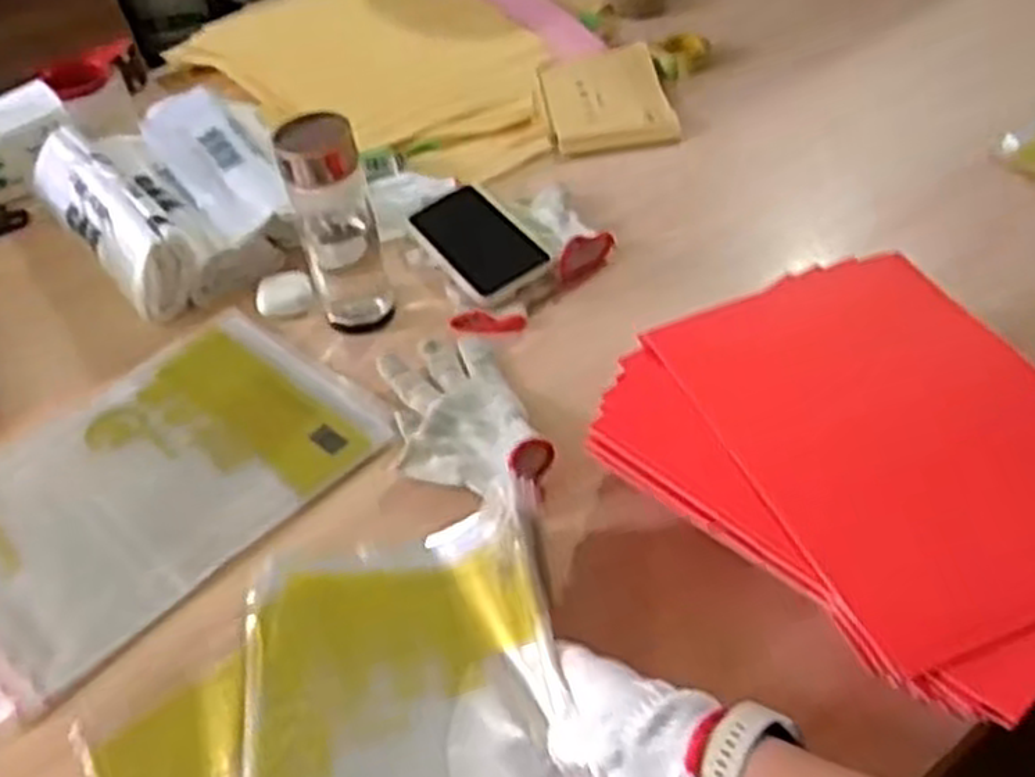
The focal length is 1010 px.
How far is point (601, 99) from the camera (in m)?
1.131
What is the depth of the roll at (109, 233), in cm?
101.2
